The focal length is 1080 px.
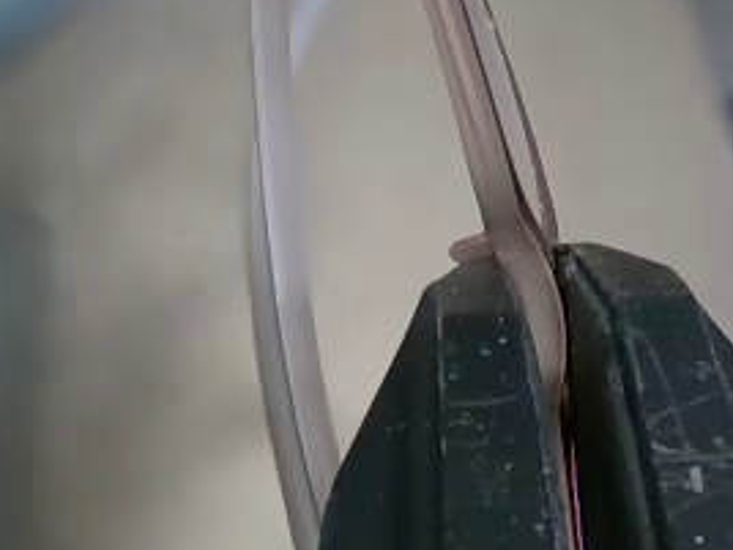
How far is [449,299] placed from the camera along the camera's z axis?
84 millimetres

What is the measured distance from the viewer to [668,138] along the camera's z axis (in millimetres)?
183

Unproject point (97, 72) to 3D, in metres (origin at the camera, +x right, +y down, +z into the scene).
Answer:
(-0.042, -0.032, 0.171)

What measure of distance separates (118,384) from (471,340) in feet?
0.286

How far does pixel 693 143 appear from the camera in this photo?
0.604 ft

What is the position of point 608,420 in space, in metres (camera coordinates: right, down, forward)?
(0.016, 0.010, 0.074)

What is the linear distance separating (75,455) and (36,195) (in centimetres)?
3.9

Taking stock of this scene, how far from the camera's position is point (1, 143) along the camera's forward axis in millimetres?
164

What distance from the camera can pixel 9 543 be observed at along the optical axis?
0.470 ft

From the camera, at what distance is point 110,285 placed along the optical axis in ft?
0.523

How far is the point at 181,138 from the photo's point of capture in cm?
16.9

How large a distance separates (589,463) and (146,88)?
11.6cm

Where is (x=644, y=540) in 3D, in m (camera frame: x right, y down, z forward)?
(0.017, 0.016, 0.065)

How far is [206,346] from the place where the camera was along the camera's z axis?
0.158 meters

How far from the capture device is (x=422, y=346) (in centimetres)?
7.9

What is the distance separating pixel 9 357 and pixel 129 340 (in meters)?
0.016

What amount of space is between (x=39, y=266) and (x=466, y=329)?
0.314ft
